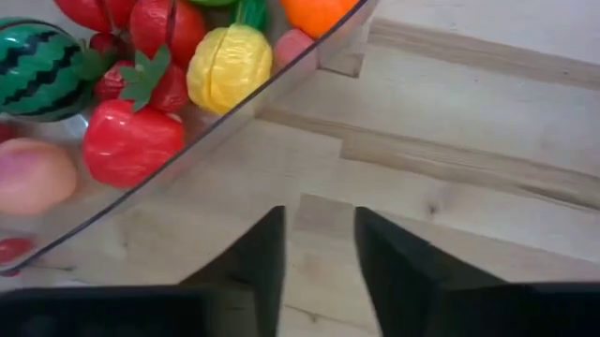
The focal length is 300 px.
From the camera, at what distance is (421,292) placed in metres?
0.063

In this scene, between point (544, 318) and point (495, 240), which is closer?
point (544, 318)

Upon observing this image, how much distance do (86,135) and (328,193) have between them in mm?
158

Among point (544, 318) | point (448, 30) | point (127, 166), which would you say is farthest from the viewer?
point (448, 30)

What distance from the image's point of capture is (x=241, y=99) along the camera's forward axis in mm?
182

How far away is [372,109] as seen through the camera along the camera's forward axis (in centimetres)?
21.7

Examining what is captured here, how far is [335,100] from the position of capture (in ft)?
0.715

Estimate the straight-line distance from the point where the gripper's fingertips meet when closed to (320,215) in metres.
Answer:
0.118

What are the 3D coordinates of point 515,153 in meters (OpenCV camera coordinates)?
(0.151, -0.010, 0.212)

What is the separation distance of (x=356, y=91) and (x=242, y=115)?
0.276ft

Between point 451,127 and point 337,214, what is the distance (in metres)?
0.101

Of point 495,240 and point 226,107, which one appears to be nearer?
point 226,107

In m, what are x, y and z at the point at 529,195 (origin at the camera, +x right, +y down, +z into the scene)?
(0.162, 0.020, 0.213)

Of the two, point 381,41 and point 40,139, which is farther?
point 40,139

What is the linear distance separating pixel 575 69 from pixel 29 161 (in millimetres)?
371

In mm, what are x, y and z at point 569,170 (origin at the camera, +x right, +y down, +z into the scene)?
(188, 2, 210)

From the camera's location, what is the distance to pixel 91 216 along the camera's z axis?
23.8 cm

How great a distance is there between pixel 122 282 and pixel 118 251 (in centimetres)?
2.5

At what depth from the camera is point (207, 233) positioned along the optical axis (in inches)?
9.16

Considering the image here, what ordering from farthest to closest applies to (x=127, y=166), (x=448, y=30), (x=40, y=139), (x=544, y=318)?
(x=40, y=139), (x=448, y=30), (x=127, y=166), (x=544, y=318)

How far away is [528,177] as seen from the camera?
21.2cm

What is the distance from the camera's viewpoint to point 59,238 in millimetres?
241

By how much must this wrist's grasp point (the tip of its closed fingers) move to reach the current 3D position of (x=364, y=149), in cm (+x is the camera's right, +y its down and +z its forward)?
(3.6, -3.2, 11.0)

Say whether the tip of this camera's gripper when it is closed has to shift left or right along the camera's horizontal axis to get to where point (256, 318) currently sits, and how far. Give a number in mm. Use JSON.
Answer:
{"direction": "left", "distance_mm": 19}

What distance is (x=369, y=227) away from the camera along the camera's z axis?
0.089 meters

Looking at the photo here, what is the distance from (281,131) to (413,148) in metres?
0.095

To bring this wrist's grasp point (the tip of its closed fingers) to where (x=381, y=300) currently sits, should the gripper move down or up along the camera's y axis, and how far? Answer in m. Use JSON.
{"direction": "down", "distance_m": 0.019}
